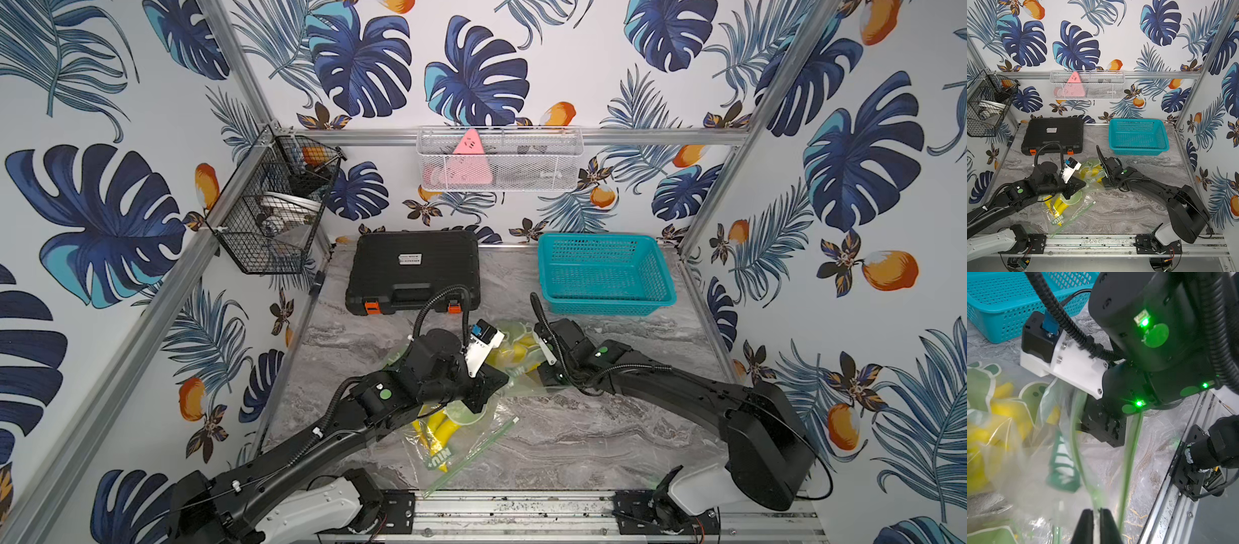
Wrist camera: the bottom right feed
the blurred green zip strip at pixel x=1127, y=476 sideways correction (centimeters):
6.0 to the right
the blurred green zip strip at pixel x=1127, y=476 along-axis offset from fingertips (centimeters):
20.8
